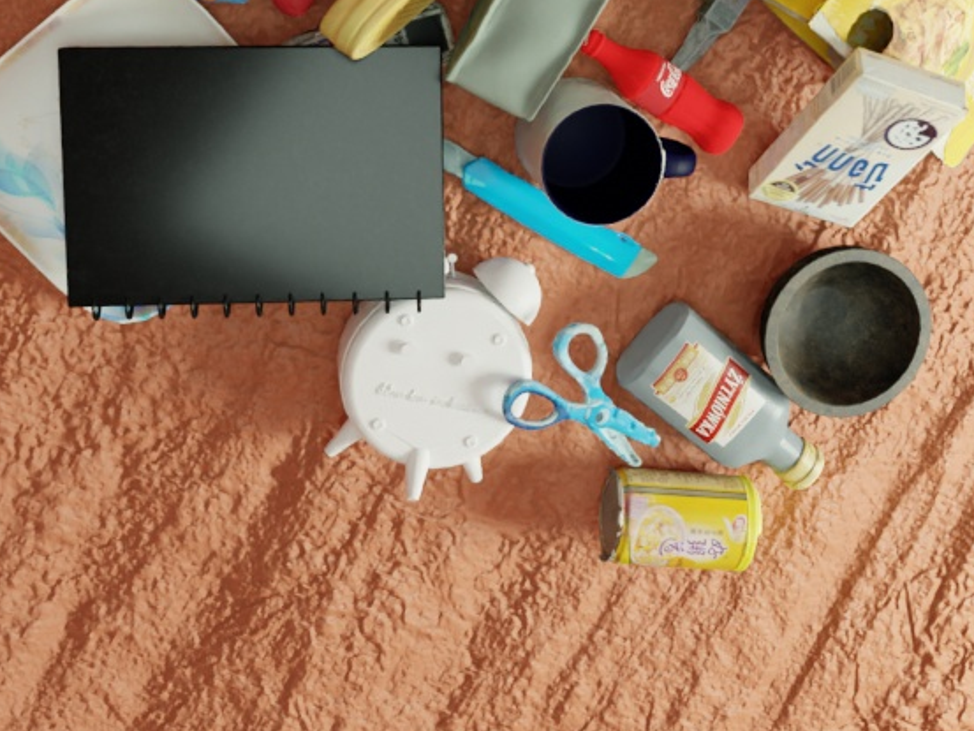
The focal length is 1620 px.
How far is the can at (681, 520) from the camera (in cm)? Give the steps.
Edges: (599, 514), (762, 525)
Physical size ≈ 11.4 cm
Size in the image = √((762 − 599)² + (525 − 514)²) = 163 px
Depth = focal length × physical size / size in the image = 1620 × 11.4 / 163 = 113.3 cm
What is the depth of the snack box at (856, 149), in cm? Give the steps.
Edges: (750, 197), (962, 87)
Physical size ≈ 15.9 cm
Size in the image = √((962 − 750)² + (197 − 87)²) = 239 px
Depth = focal length × physical size / size in the image = 1620 × 15.9 / 239 = 107.8 cm
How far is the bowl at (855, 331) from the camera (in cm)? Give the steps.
Edges: (845, 246), (845, 417)
Physical size ≈ 12.0 cm
Size in the image = 417 − 246 = 171 px
Depth = focal length × physical size / size in the image = 1620 × 12.0 / 171 = 113.7 cm
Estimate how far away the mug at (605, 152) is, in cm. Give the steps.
Edges: (543, 101), (649, 201)
Physical size ≈ 9.4 cm
Size in the image = √((649 − 543)² + (201 − 101)²) = 146 px
Depth = focal length × physical size / size in the image = 1620 × 9.4 / 146 = 104.3 cm
